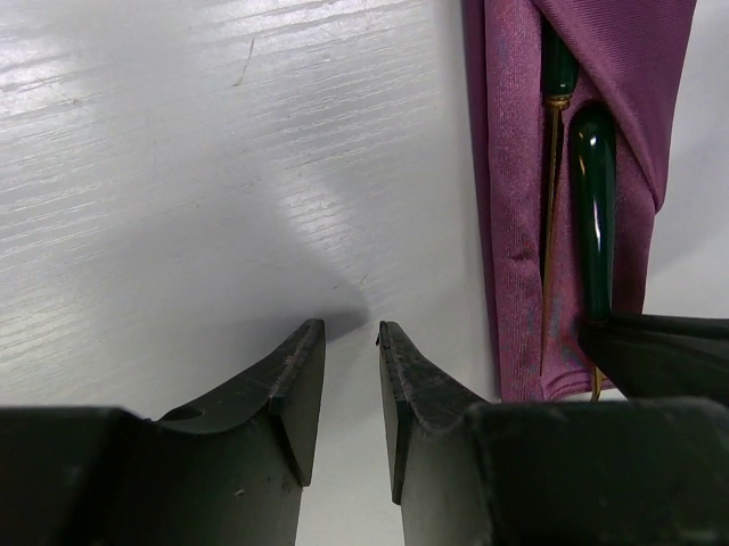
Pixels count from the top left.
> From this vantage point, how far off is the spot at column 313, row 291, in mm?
144 millimetres
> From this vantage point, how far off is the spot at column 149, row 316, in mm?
125 millimetres
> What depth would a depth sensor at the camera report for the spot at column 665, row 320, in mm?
164 millimetres
